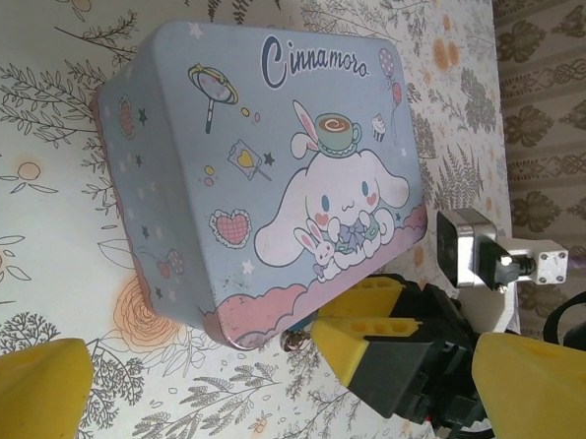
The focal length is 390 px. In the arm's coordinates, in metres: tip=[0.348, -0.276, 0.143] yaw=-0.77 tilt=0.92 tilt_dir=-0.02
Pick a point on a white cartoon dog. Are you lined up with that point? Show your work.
White cartoon dog: pixel (340, 188)
Spot straight below the gripper: (101, 309)
Gap right in the picture ≈ 0.087 m
Gap up in the picture ≈ 0.058 m
Picture right, in the arm's axes = (cos(yaw), sin(yaw)) = (cos(-0.77), sin(-0.77)) = (0.718, -0.696)
Picture up, in the arm's axes = (-sin(yaw), cos(yaw)) = (0.696, 0.718)
Move = gap right · picture right + gap up · picture up = 0.087 · (0.718, -0.696) + 0.058 · (0.696, 0.718) = (0.103, -0.019) m
Goal = tip + move = (0.348, -0.276) + (0.103, -0.019) = (0.451, -0.295) m
Length of the move = √(0.103² + (-0.019)²) = 0.105 m
Lined up (within 0.02 m)? 0.105 ≥ 0.02, so no
